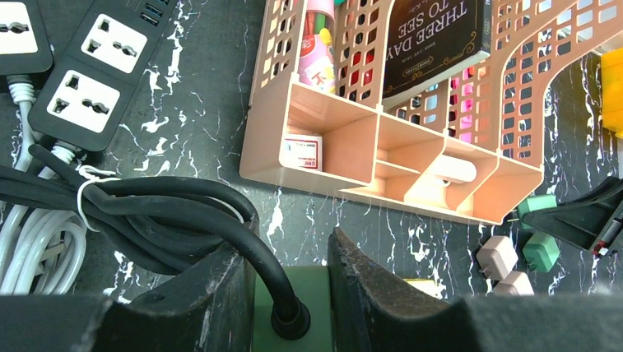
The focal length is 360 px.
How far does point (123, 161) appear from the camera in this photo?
276mm

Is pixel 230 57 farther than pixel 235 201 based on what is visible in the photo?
Yes

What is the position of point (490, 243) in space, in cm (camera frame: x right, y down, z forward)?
(23.3, 8.9, 46.8)

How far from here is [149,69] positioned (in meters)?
0.294

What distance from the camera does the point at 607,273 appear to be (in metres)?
0.643

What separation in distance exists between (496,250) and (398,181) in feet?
0.617

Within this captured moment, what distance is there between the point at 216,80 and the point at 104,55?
0.319ft

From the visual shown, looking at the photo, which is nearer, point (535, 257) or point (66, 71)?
point (66, 71)

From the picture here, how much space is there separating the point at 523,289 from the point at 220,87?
1.499 feet

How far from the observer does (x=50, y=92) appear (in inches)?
8.79

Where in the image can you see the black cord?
(202, 209)

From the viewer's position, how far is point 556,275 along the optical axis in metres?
0.562

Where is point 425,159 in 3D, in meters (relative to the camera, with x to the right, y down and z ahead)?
(0.110, -0.016, 0.350)

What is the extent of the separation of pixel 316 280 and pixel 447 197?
1.090 feet

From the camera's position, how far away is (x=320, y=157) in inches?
13.65

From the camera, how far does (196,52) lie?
12.44 inches

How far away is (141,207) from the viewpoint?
12.3 centimetres

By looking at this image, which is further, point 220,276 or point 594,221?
point 594,221
